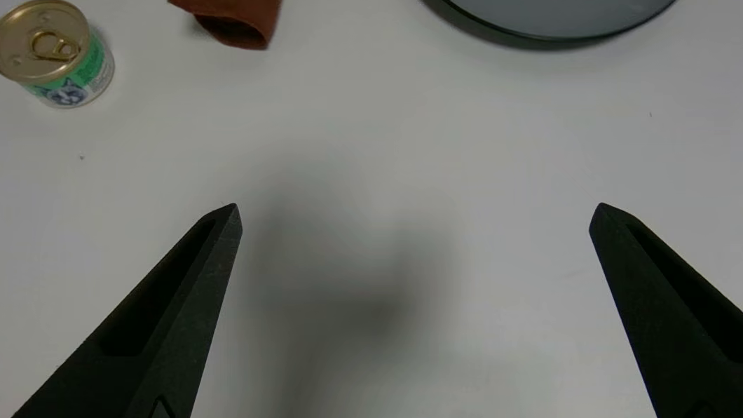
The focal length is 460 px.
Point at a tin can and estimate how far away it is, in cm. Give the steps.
Position in the image: (49, 53)
Edges: (27, 90), (80, 11)
Apparent span = √((80 − 27)² + (90 − 11)²) = 95 px
Physical span ≈ 6.4 cm
Distance from the camera = focal length × physical span / apparent span = 460 × 6.4 / 95 = 31.0 cm
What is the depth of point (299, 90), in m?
0.33
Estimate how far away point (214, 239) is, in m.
0.11
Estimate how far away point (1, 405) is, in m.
0.26
